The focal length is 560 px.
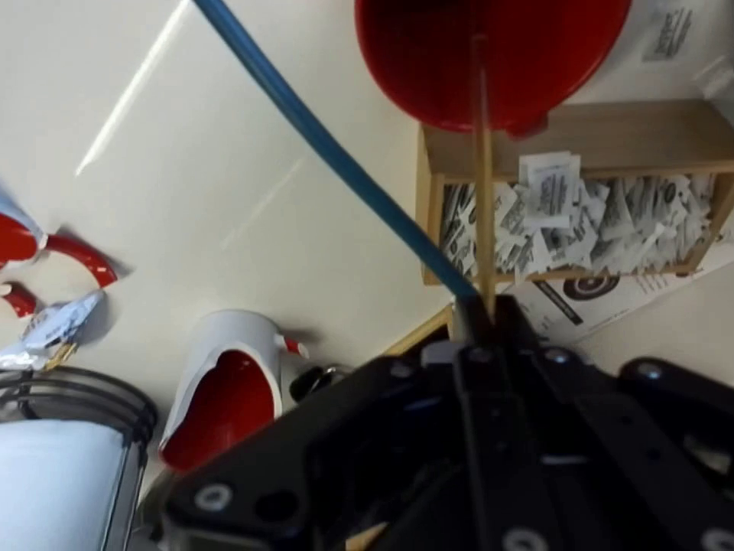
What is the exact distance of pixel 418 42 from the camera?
0.776 ft

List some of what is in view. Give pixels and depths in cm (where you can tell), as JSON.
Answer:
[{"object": "spoon", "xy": [483, 190]}, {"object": "mug", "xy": [494, 70], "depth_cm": 23.2}]

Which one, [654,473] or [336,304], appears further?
[336,304]

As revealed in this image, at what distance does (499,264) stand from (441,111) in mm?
142

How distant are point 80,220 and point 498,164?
0.28m

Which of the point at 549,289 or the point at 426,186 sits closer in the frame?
the point at 426,186

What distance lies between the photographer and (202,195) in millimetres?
370

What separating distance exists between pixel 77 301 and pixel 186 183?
142mm

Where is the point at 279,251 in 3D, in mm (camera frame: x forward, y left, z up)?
(411, 64, 18)

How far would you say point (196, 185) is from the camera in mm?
363

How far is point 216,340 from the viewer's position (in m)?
0.44

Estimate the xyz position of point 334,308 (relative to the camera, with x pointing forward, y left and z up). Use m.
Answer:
(0.466, 0.027, -0.027)

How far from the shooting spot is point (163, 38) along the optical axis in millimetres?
291

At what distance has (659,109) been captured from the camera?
327mm

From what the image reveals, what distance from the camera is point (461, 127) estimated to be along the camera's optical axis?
0.22 m

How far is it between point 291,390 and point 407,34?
0.38 m

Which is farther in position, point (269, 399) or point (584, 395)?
point (269, 399)

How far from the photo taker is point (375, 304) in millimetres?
465
